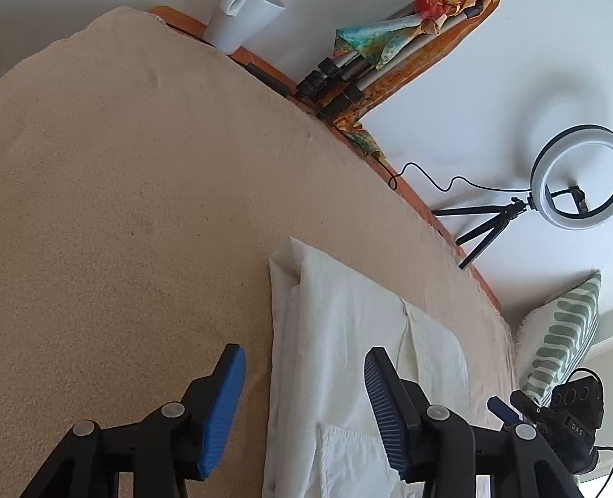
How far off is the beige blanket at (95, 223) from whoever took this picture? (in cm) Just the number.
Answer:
14.9
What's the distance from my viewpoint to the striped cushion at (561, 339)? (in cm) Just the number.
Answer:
73.1
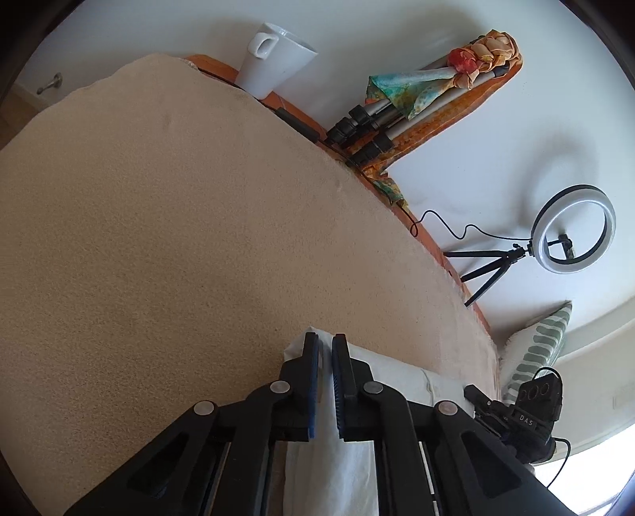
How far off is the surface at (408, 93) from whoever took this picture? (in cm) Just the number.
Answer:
22.5
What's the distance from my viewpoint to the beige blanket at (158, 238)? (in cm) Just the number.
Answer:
11.6
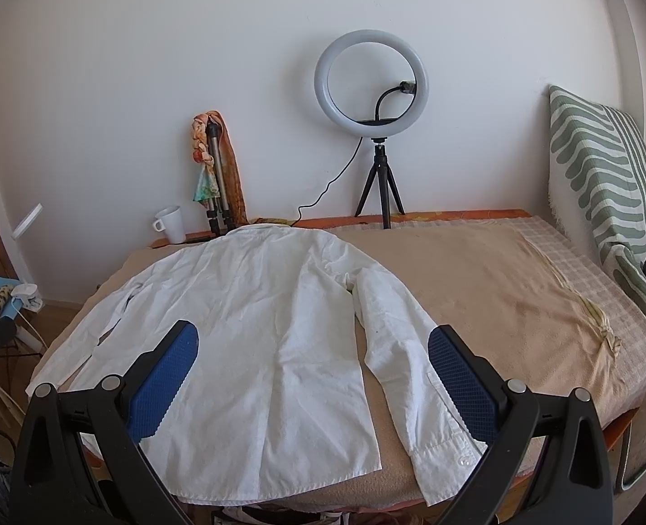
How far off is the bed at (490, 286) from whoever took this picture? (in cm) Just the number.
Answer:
41.5
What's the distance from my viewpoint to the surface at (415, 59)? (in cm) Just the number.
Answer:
44.5
